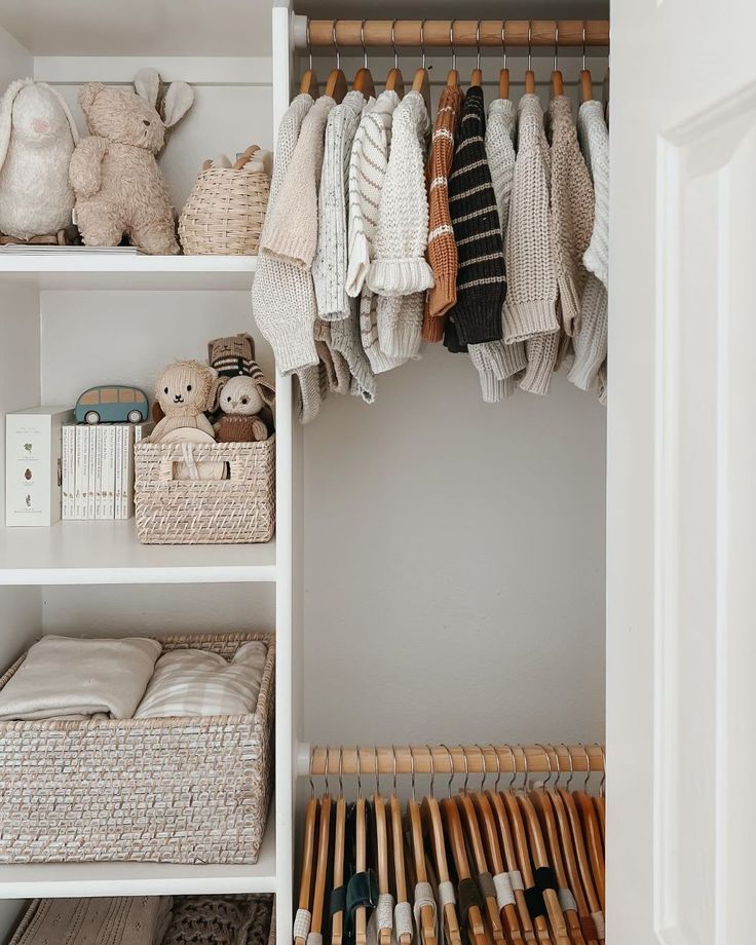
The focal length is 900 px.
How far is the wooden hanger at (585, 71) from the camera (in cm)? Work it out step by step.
Endpoints: (586, 22), (586, 102)
True size ≈ 11.5 cm
Apparent size = 102 − 22 = 80 px
Depth = focal length × true size / apparent size = 900 × 11.5 / 80 = 129.4 cm
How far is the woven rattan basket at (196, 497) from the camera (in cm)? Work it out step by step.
Endpoints: (134, 490), (276, 490)
True size ≈ 21.9 cm
Apparent size = 276 − 134 = 142 px
Depth = focal length × true size / apparent size = 900 × 21.9 / 142 = 138.8 cm
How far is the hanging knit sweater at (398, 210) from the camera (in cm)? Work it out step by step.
Endpoints: (402, 99), (400, 364)
True size ≈ 32.9 cm
Apparent size = √((402 − 400)² + (364 − 99)²) = 265 px
Depth = focal length × true size / apparent size = 900 × 32.9 / 265 = 111.7 cm
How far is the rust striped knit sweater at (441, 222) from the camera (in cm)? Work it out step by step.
Endpoints: (445, 86), (438, 341)
True size ≈ 31.9 cm
Apparent size = √((445 − 438)² + (341 − 86)²) = 255 px
Depth = focal length × true size / apparent size = 900 × 31.9 / 255 = 112.6 cm
